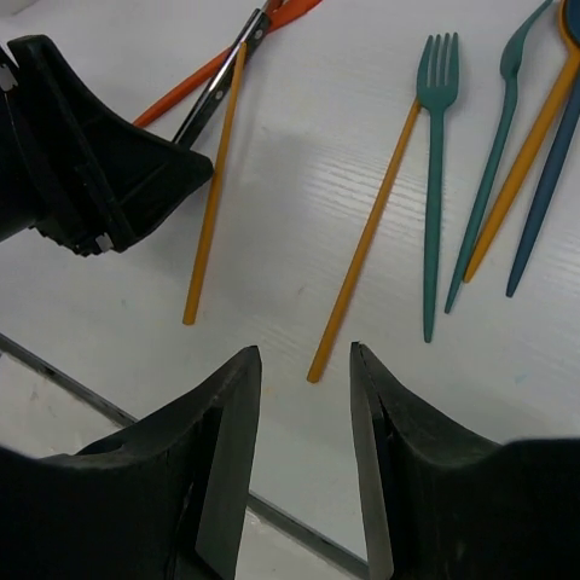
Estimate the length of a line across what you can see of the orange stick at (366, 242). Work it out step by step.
Physical size ~ 17.8 cm
Endpoints: (312, 382), (419, 105)
Apparent size = sqrt((419 - 312)**2 + (382 - 105)**2) = 297 px
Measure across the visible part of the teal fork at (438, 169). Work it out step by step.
Physical size ~ 14.1 cm
Endpoints: (438, 35), (438, 283)
Apparent size = 283 - 35 = 248 px
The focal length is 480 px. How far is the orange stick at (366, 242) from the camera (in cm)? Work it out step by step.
Depth = focal length * physical size / apparent size = 480 * 17.8 / 297 = 28.8 cm
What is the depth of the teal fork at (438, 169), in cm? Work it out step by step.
Depth = focal length * physical size / apparent size = 480 * 14.1 / 248 = 27.3 cm
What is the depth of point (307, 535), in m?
0.30
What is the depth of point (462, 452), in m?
0.07
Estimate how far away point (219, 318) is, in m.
0.32
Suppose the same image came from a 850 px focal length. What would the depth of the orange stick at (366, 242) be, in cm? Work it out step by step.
Depth = focal length * physical size / apparent size = 850 * 17.8 / 297 = 50.9 cm
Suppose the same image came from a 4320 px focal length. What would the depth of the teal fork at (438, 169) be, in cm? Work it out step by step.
Depth = focal length * physical size / apparent size = 4320 * 14.1 / 248 = 245.6 cm
